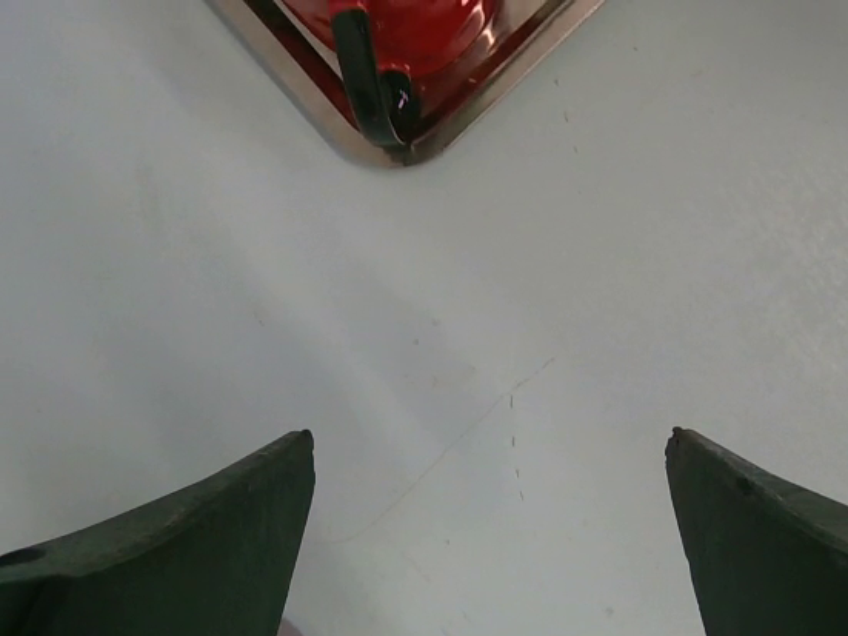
<question>how far do I still have to push forward to be even with the metal tray @ (x=528, y=30)
(in cm) Just the number.</question>
<answer>19.2</answer>
<question>Estimate how far the metal tray @ (x=528, y=30) sits to the left or right of the gripper tips. (in cm) Just the number. Count left as positive.</question>
<answer>-1.6</answer>
